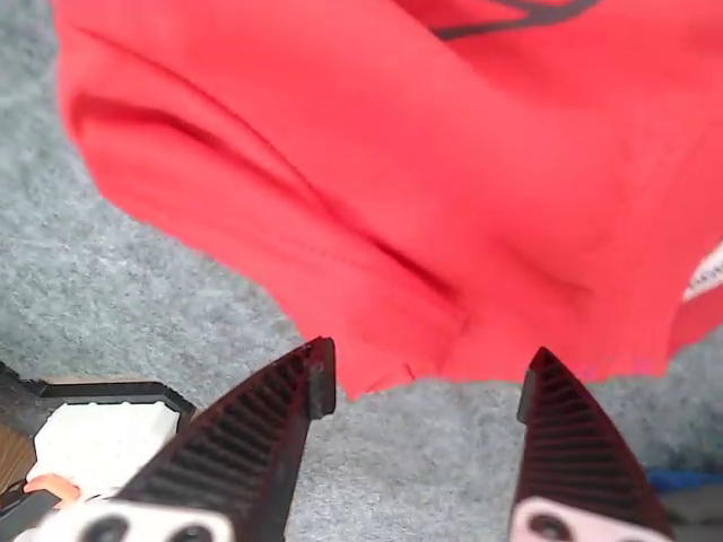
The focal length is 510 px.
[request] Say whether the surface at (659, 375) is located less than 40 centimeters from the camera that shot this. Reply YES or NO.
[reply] YES.
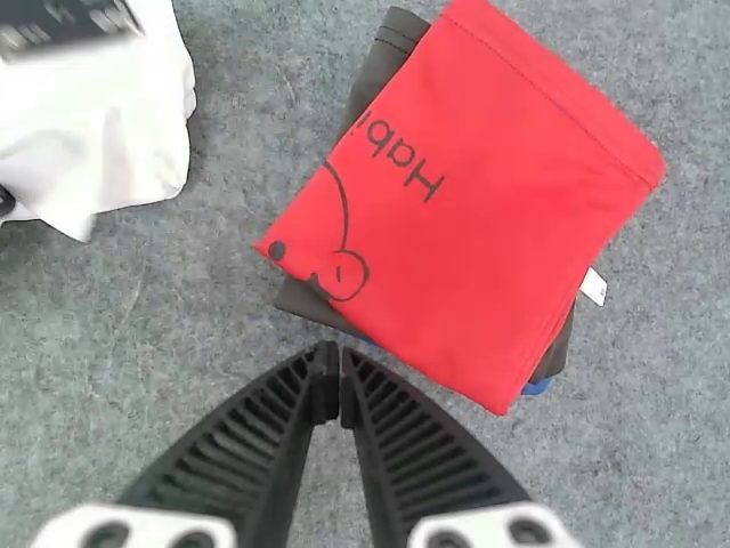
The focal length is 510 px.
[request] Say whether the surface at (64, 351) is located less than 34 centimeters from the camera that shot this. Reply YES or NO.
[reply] YES.
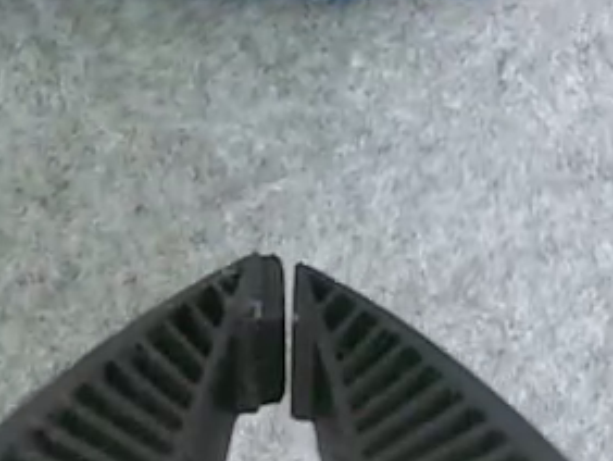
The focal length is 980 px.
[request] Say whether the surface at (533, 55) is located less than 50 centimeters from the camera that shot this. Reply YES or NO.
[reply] YES.
